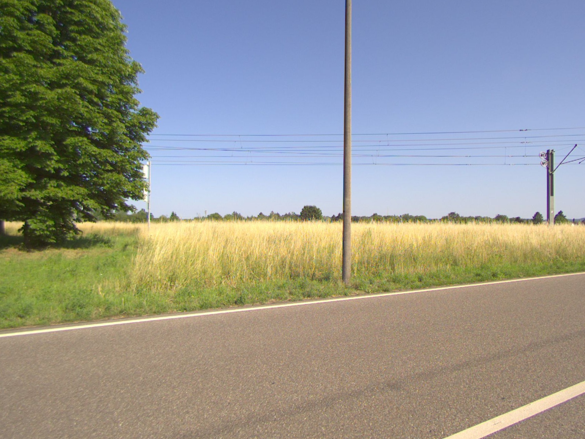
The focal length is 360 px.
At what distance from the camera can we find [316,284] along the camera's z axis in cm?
799

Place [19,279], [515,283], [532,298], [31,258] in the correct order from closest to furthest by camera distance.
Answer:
[532,298]
[19,279]
[515,283]
[31,258]

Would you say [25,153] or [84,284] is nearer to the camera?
[84,284]

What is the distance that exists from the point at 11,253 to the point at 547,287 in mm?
14496

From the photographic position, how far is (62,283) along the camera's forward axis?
7.34m

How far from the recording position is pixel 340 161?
8.44 meters

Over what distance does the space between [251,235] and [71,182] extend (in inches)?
286

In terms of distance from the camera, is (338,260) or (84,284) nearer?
(84,284)

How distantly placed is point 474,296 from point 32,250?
12.9 meters

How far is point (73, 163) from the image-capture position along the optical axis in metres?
11.5

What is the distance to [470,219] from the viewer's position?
2141cm

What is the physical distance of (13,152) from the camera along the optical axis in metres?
11.1

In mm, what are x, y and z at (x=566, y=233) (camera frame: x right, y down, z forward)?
(12729, 639, 16660)

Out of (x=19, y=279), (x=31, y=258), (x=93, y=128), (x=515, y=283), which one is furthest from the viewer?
(x=93, y=128)

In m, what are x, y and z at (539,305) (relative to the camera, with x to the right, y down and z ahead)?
(4.36, 1.45, 6.33)

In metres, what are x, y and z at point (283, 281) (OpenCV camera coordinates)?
(-0.19, 1.34, 8.09)

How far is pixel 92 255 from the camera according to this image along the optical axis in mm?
11355

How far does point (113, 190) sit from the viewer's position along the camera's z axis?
536 inches

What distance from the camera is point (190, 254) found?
9487 mm

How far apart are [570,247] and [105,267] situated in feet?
55.4

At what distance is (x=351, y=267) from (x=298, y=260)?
58.4 inches

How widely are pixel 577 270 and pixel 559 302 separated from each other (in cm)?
525

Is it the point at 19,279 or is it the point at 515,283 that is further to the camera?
the point at 515,283
